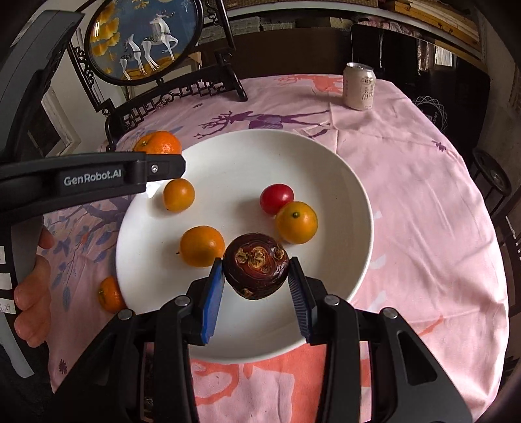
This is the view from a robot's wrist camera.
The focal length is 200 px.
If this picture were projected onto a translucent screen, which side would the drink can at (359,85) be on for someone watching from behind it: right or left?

Left.

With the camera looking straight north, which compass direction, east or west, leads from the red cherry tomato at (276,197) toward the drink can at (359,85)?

East.

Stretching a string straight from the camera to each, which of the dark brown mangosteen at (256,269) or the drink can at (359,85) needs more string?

The drink can.

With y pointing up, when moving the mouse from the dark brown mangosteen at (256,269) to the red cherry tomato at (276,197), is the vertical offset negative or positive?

Positive.

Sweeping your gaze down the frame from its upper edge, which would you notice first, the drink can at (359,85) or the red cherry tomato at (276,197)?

The drink can.

